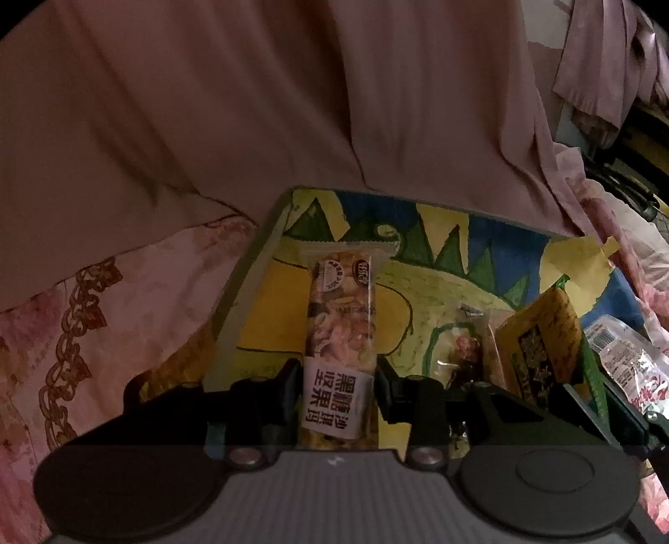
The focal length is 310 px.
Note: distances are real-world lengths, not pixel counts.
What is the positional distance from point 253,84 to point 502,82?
12.14 inches

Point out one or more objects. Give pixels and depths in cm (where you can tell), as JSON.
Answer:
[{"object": "nut bar", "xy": [341, 334], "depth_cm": 14.2}, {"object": "pink curtain", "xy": [250, 104], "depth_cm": 28.4}, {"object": "small clear-wrapped snack", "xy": [464, 347]}, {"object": "painted board", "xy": [494, 250], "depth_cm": 27.4}]

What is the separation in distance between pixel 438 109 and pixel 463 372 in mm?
345

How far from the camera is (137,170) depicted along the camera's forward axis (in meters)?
0.29

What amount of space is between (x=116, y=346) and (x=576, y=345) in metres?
0.28

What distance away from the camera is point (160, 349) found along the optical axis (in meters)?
0.18

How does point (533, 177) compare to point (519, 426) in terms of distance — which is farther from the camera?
point (533, 177)

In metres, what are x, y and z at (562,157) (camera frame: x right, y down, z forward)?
(0.349, -0.207, 0.355)

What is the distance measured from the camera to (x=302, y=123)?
0.33 m

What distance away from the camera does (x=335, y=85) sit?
12.39 inches

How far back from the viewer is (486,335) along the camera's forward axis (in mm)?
188

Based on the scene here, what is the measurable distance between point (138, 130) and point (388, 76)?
0.30 meters

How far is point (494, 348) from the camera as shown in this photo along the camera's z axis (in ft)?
0.58

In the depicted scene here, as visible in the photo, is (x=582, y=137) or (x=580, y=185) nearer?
(x=580, y=185)

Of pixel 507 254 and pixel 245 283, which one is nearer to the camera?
pixel 245 283

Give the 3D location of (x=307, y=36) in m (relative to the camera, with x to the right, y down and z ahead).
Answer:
(-0.035, -0.286, 0.261)

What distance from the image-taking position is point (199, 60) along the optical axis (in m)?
0.22

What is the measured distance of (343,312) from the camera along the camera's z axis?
0.15m
